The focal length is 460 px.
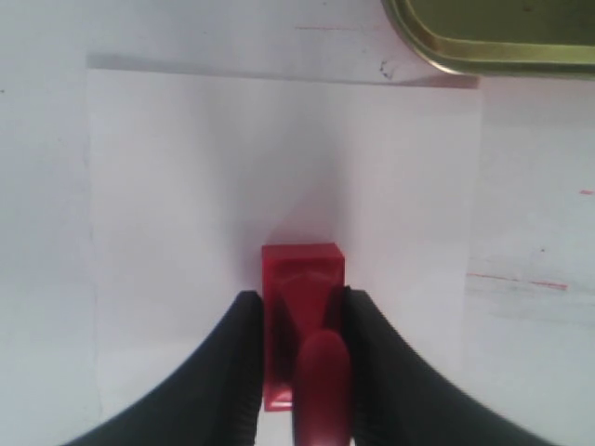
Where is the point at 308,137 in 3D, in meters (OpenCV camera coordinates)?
(0.003, -0.018, 0.129)

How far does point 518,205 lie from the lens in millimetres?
139

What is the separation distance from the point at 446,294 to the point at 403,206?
31 millimetres

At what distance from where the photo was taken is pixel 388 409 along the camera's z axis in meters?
0.068

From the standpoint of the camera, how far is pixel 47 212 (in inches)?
5.02

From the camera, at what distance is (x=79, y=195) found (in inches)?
5.01

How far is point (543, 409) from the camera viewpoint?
152mm

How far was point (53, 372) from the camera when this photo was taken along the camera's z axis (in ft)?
0.446

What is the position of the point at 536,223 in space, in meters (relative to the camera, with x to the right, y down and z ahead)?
(0.073, 0.006, 0.140)

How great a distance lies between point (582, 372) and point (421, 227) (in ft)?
0.247

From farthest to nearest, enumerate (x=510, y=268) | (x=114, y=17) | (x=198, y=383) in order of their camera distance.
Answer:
1. (x=510, y=268)
2. (x=114, y=17)
3. (x=198, y=383)

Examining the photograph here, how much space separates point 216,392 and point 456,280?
0.093m

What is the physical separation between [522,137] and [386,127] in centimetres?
4.1

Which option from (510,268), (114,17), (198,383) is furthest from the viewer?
(510,268)

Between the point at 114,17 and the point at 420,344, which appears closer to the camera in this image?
the point at 114,17

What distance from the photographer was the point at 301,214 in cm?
13.3

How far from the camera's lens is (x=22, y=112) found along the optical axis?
0.401 feet

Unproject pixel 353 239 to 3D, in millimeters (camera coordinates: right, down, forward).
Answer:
(17, 11, 136)

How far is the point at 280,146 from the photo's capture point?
5.07 inches

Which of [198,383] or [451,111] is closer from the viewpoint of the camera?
[198,383]

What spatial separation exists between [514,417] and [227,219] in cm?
11.5

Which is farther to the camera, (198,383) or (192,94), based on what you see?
(192,94)

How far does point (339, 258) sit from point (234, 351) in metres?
0.039
